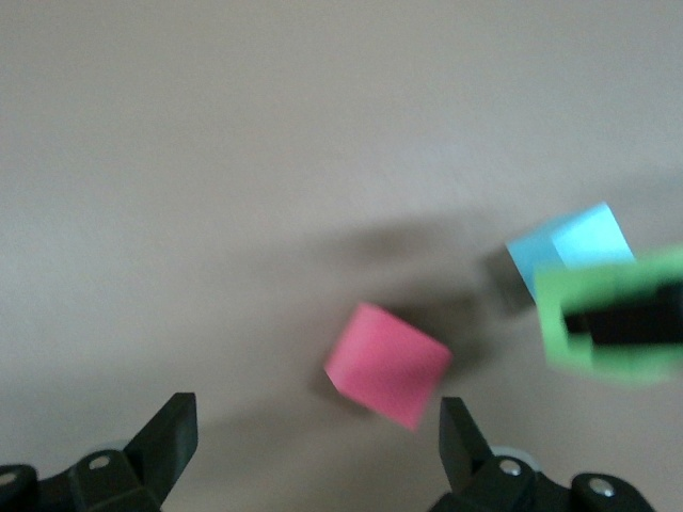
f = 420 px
**Question:** If an object sitting exactly at the photo's centre swapped places with the lime green block at <566, 290>, which way would that object move, right or left?
**Answer:** right

**Question:** If this photo were printed on thin paper and viewed through the back against a light, would the light pink block at <385, 365> appear to the left or right of the lime green block at <566, 290>?
**Answer:** right

